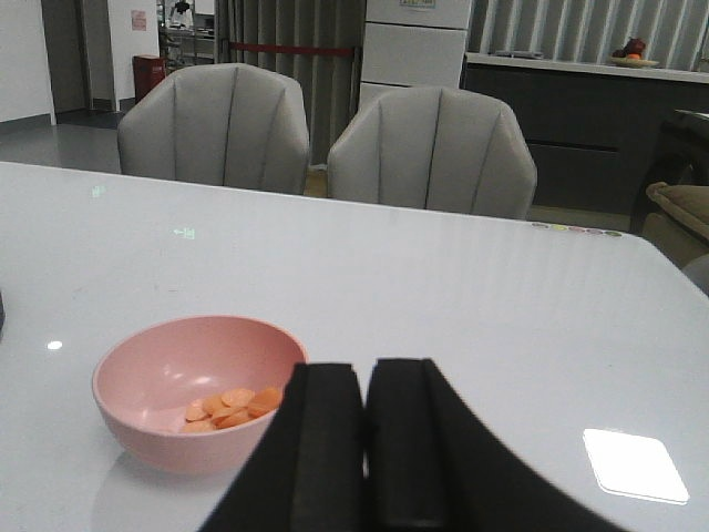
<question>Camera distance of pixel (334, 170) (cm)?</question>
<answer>126.6 cm</answer>
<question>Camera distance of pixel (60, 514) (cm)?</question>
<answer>31.1 cm</answer>
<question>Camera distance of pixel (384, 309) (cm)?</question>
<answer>57.0 cm</answer>
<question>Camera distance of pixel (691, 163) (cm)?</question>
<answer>178.6 cm</answer>
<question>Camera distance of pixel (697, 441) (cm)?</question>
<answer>41.4 cm</answer>
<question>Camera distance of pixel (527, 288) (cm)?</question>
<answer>64.7 cm</answer>
